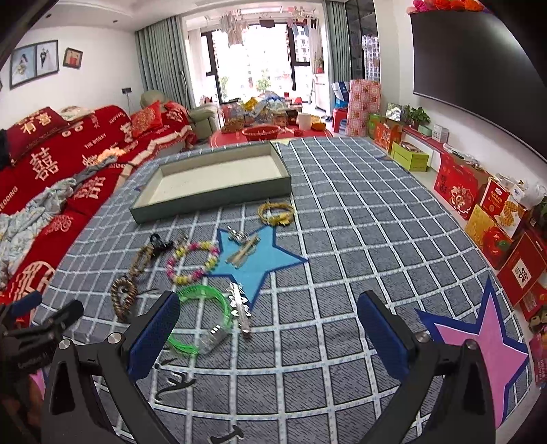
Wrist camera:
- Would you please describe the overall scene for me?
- This is a living room seen over a large table covered with a dark checked cloth, with assorted small items and a shallow tray on it. A red patterned sofa runs along the left, and red boxes and bags are gathered on the right. Dark gripper parts are visible at the bottom of the view.
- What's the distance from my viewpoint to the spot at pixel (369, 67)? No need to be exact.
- around 6 ft
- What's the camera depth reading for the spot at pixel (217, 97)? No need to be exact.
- around 13 ft
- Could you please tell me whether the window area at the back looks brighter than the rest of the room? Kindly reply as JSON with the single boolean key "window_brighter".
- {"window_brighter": true}
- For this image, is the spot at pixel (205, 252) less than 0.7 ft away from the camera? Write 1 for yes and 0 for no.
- 0
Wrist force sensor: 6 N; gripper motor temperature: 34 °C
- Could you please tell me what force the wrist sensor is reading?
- 6 N
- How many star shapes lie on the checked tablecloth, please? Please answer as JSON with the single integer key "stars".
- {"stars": 2}
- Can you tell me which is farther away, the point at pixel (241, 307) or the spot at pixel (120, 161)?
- the spot at pixel (120, 161)
